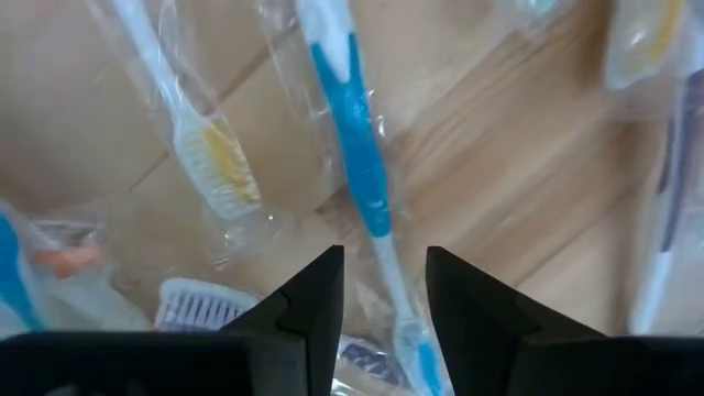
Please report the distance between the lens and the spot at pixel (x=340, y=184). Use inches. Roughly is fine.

5

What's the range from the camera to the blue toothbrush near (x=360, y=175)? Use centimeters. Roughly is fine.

11

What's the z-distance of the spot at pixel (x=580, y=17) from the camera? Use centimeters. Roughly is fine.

11

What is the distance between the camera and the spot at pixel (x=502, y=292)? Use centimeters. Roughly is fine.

7

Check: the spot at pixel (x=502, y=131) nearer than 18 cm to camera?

yes

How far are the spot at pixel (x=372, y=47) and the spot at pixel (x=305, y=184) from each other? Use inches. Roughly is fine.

2

